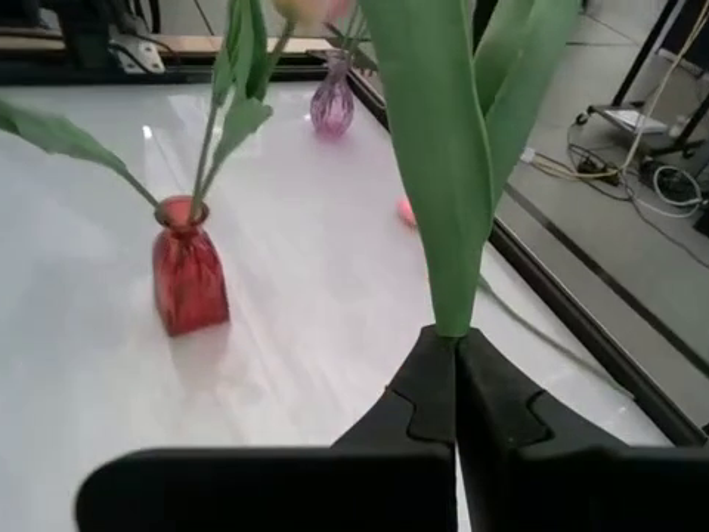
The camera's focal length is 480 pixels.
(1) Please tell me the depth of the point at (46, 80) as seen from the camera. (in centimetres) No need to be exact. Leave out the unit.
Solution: 65
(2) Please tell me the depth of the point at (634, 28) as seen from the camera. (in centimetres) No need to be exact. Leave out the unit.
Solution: 431
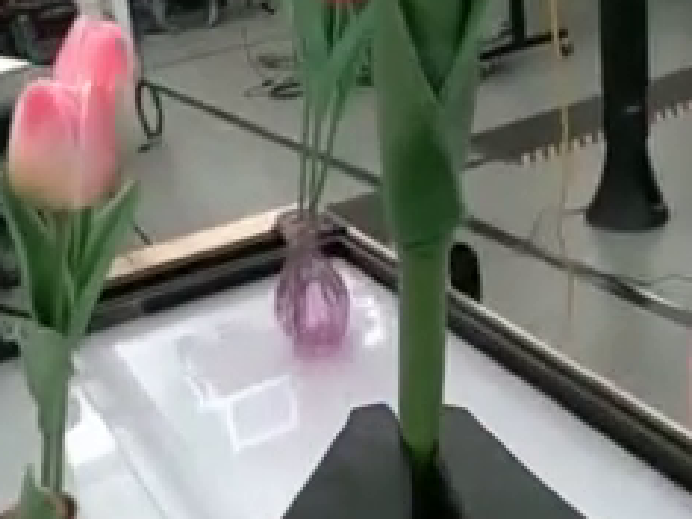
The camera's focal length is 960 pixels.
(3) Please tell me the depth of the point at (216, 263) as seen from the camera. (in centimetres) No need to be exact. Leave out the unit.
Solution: 97
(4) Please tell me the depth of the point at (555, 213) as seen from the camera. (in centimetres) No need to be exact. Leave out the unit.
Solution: 340
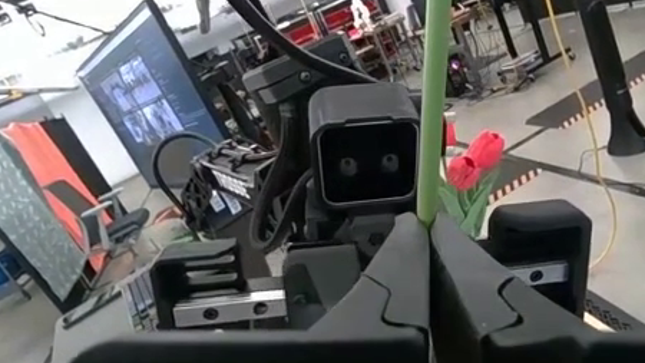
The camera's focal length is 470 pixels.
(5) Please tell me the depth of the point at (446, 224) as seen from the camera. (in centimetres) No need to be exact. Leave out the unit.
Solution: 10
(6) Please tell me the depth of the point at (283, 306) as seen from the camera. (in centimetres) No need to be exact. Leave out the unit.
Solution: 21
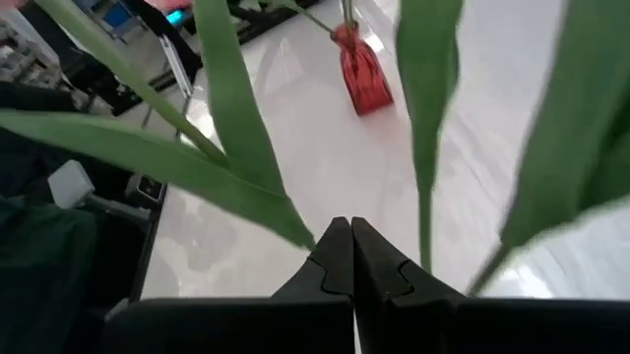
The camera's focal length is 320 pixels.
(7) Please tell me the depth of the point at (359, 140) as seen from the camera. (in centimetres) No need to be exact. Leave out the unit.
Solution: 42
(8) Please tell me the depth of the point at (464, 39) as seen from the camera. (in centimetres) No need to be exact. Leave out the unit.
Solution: 45
